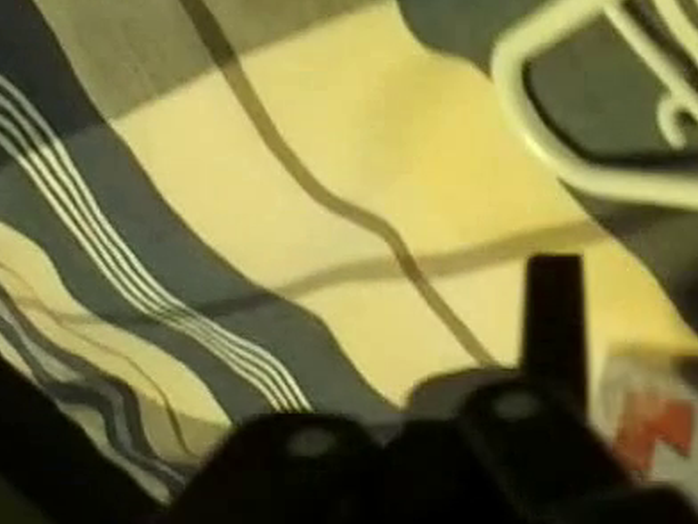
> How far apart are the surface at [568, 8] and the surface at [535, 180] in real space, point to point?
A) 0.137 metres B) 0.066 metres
B)
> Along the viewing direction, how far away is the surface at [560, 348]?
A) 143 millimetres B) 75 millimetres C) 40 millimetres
A)
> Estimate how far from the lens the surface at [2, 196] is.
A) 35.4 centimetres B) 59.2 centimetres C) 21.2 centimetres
B)
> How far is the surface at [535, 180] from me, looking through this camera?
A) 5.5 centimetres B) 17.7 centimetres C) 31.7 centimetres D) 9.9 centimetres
C)
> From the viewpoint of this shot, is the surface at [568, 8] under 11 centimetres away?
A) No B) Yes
A)
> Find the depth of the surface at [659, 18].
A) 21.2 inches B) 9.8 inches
B)
